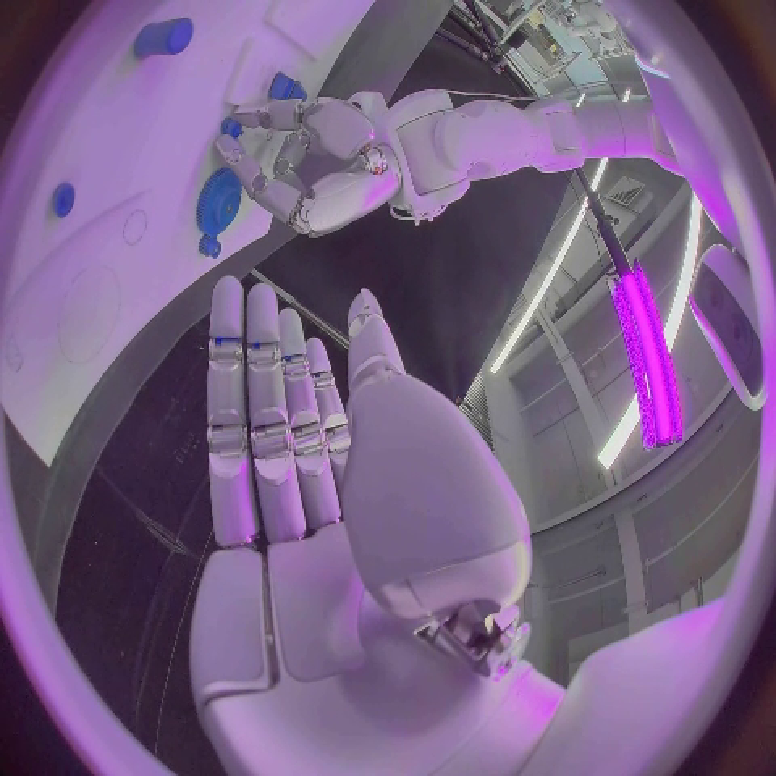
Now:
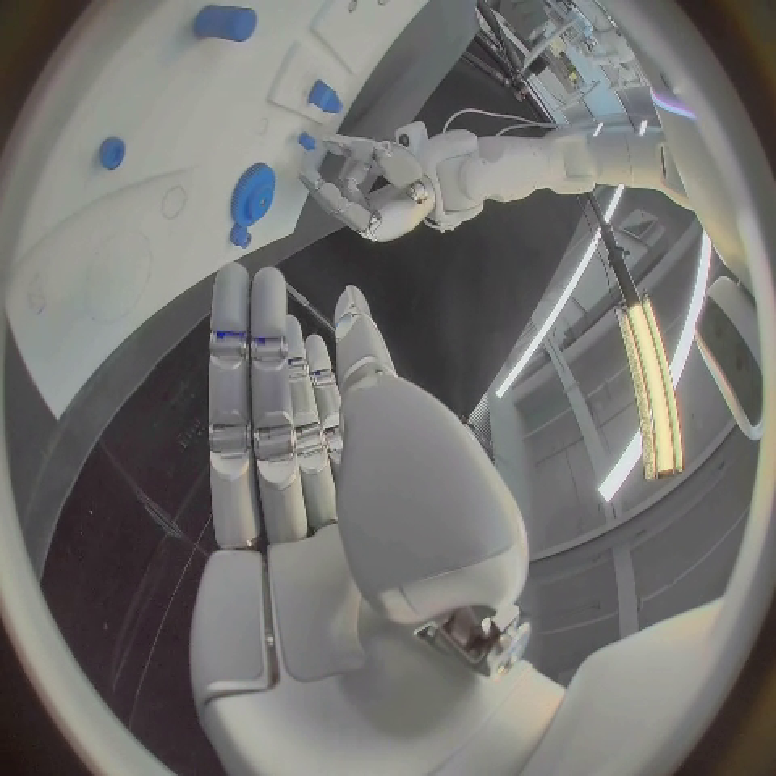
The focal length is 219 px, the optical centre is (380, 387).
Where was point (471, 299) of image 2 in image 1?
[459, 279]
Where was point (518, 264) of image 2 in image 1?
[505, 239]
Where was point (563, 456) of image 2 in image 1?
[561, 427]
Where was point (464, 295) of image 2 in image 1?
[452, 274]
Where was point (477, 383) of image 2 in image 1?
[471, 361]
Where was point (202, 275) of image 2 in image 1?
[179, 290]
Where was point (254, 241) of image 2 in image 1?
[225, 249]
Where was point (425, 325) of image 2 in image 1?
[414, 309]
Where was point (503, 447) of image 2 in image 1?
[500, 422]
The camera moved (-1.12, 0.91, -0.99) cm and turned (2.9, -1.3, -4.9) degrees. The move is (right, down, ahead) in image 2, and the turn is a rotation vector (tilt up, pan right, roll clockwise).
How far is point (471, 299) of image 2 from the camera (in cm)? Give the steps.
Match in image 1: (459, 279)
Lens distortion: too large to triangulate
Estimated depth: about 92.8 cm
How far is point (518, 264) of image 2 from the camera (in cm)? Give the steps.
Match in image 1: (505, 239)
Lens distortion: too large to triangulate
Estimated depth: about 86.3 cm
